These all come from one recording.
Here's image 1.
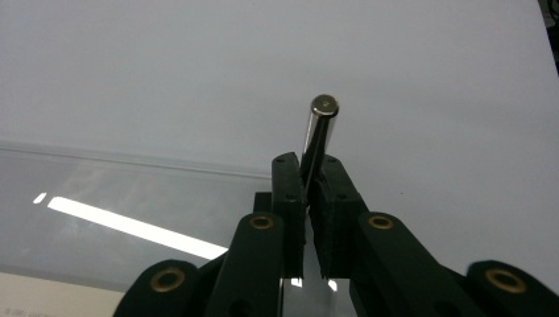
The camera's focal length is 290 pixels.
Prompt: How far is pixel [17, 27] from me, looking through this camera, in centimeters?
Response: 17.2cm

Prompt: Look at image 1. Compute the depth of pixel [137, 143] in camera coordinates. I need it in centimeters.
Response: 13.4cm

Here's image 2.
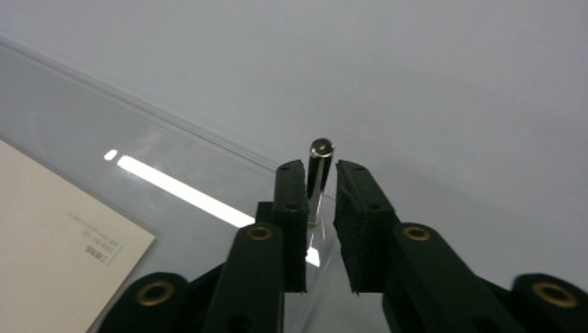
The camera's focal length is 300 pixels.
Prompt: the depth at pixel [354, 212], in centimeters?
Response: 7.8cm

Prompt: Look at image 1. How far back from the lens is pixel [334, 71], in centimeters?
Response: 15.8cm

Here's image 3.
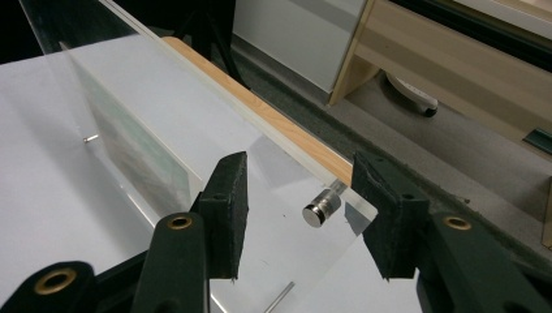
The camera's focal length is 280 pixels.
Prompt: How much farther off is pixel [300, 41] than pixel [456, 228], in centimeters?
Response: 143.1cm

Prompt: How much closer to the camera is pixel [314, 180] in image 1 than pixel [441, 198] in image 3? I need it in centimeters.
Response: 117.4cm

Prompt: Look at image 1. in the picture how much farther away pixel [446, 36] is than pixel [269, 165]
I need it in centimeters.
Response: 4.6cm

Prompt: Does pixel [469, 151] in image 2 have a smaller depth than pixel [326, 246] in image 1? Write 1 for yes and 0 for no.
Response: 0

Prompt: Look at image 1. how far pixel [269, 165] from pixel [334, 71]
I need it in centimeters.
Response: 6.8cm

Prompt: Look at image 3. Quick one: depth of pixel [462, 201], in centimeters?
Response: 126.8cm

